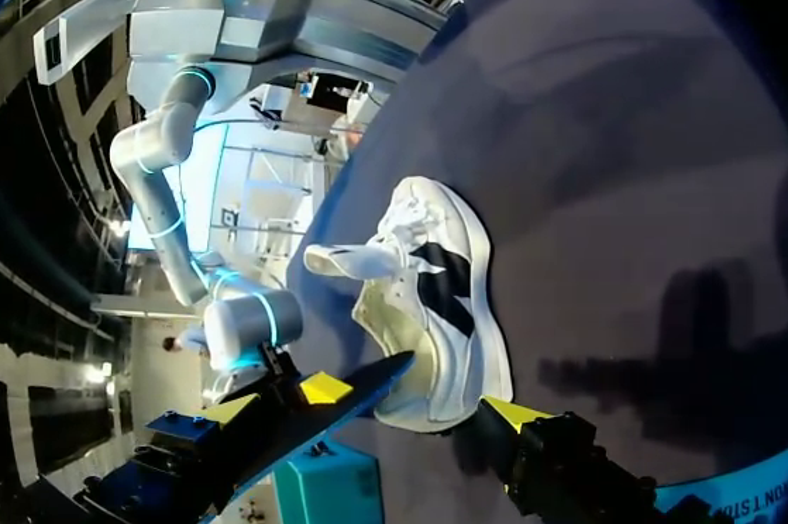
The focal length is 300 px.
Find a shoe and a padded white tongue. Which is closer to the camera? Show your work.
Shoe: pixel (422, 268), depth ≈ 27.1 cm
Padded white tongue: pixel (355, 261), depth ≈ 24.2 cm
Comparison: 24.2 < 27.1
Closer to the camera: padded white tongue
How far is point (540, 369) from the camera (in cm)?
22.5
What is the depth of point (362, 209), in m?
0.571
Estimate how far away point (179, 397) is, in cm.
614.1
